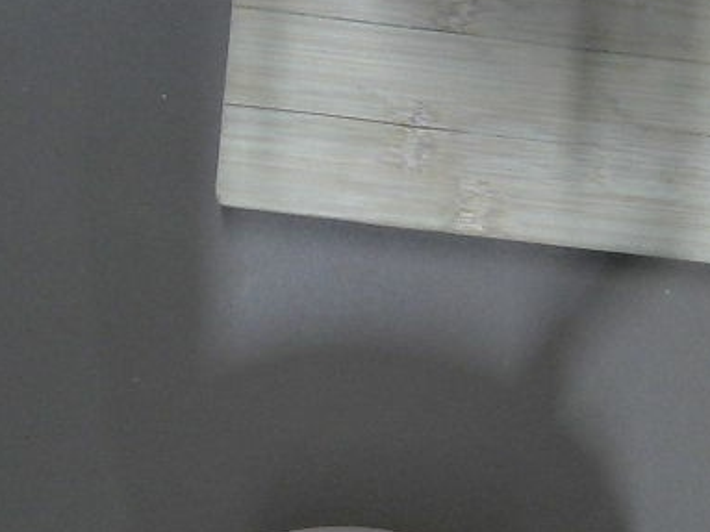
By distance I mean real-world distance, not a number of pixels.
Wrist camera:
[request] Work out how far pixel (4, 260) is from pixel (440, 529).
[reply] It comes to 18.7 centimeters.
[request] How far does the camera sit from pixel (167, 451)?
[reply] About 32.2 centimeters from the camera.
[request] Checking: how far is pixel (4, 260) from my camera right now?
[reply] 30.5 centimeters, roughly.
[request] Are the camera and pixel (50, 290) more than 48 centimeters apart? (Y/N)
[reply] N
